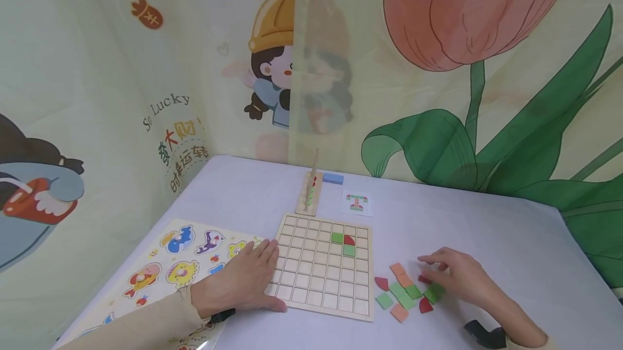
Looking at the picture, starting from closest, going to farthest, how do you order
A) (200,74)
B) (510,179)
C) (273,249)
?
(273,249), (200,74), (510,179)

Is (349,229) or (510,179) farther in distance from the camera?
(510,179)

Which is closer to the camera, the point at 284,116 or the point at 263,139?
the point at 284,116

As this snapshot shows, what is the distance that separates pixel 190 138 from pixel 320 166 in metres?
0.43

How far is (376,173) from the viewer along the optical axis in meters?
0.71

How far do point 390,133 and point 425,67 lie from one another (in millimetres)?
186

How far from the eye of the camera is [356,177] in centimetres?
70.0

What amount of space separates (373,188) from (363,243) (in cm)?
20.9

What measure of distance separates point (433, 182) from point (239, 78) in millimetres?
649

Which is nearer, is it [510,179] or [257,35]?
[257,35]

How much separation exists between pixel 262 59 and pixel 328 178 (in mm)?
377

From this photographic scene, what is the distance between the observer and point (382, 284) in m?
0.46

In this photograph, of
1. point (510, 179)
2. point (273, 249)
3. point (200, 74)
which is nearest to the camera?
point (273, 249)

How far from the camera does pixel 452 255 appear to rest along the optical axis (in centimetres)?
42.4

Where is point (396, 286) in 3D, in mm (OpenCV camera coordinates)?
(167, 247, 459)

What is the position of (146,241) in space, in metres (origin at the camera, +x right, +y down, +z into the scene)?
(-0.358, 0.158, 0.492)

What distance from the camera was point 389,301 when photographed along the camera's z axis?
0.44 m

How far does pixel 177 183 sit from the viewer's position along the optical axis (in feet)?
2.27

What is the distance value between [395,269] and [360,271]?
77 mm

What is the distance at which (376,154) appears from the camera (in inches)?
26.17

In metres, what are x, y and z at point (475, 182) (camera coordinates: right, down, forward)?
(0.485, 0.025, 0.684)

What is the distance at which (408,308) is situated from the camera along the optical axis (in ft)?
1.41

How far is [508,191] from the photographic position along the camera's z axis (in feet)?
2.23
